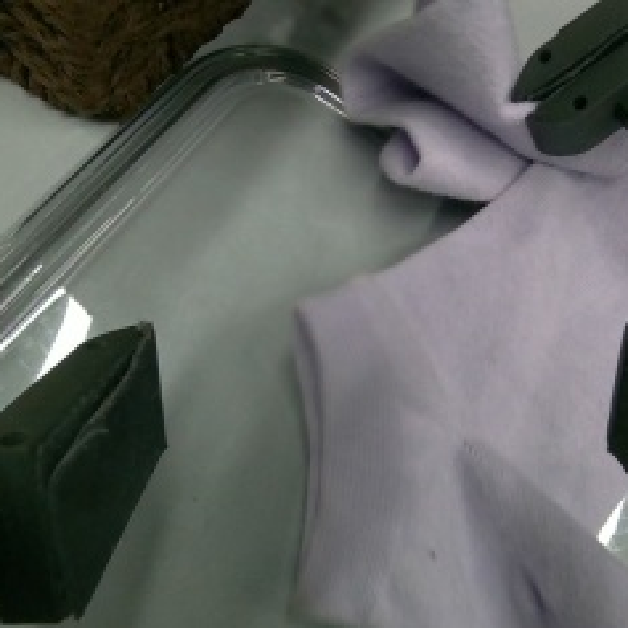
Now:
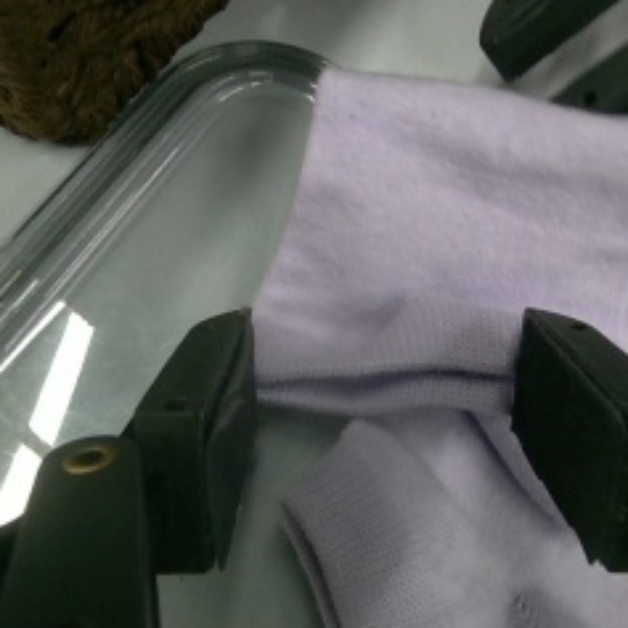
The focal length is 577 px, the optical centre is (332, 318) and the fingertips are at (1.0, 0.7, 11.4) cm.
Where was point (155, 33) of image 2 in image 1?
[184, 29]
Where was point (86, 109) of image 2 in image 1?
[122, 90]
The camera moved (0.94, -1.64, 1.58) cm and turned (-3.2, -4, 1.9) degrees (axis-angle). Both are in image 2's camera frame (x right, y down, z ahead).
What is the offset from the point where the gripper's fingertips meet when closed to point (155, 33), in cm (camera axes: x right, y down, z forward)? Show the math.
In image 1: (184, 29)
Lens distortion: small
With the camera's turn undone = (184, 29) rotated by (3.2, 4, -1.9) degrees = (212, -3)
Disparity in x = 212 − 155 = 57 px
Pixels from centre = 212 − 332 = -120 px
Depth = (focal length × move right − pixels from centre × move ahead) ÷ disparity = (577 × 0.94 − (-120) × 1.58) ÷ 57 = (542.38 − (-189.6)) ÷ 57 = 731.98 ÷ 57 = 12.8 cm
Right of the camera = (x − centre x) × depth ÷ focal length = (155 − 332) × 12.8 ÷ 577 = -3.9 cm
Down from the camera = (y − centre y) × depth ÷ focal length = (33 − 318) × 12.8 ÷ 577 = -6.3 cm
Offset = (right, down, depth) − fingertips = (-3.9, -6.3, 12.8) − (1.0, 0.7, 11.4) = (-4.9, -7.0, 1.4) cm
Would the fingertips close on that exact spot? no
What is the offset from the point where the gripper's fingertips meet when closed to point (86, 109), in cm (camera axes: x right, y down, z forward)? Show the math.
In image 1: (122, 90)
Lens distortion: small
With the camera's turn undone = (122, 90) rotated by (3.2, 4, -1.9) degrees = (154, 64)
Disparity in x = 154 − 86 = 68 px
Pixels from centre = 154 − 332 = -178 px
Depth = (focal length × move right − pixels from centre × move ahead) ÷ disparity = (577 × 0.94 − (-178) × 1.58) ÷ 68 = (542.38 − (-281.24)) ÷ 68 = 823.62 ÷ 68 = 12.1 cm
Right of the camera = (x − centre x) × depth ÷ focal length = (86 − 332) × 12.1 ÷ 577 = -5.2 cm
Down from the camera = (y − centre y) × depth ÷ focal length = (109 − 318) × 12.1 ÷ 577 = -4.4 cm
Offset = (right, down, depth) − fingertips = (-5.2, -4.4, 12.1) − (1.0, 0.7, 11.4) = (-6.2, -5.1, 0.7) cm
Would the fingertips close on that exact spot? no
